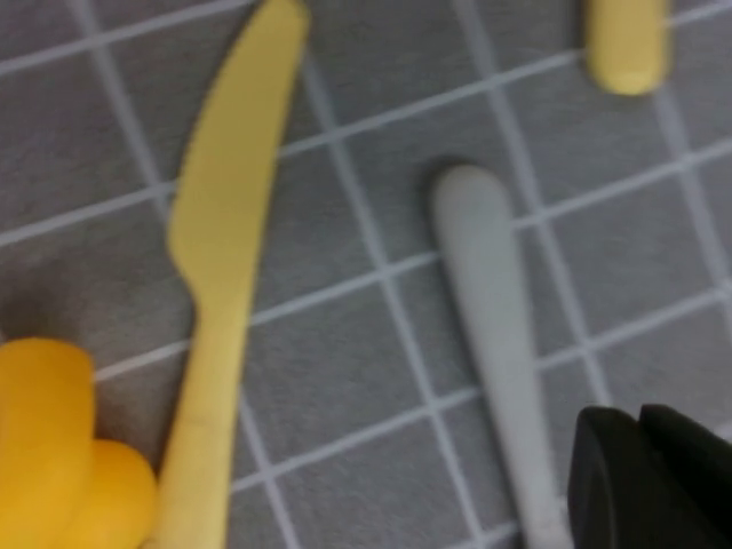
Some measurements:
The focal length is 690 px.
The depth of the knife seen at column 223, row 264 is 18.7 centimeters.
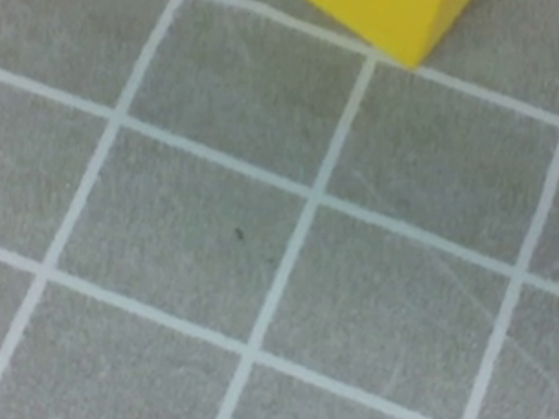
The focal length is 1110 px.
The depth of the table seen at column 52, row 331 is 23.9 centimeters.
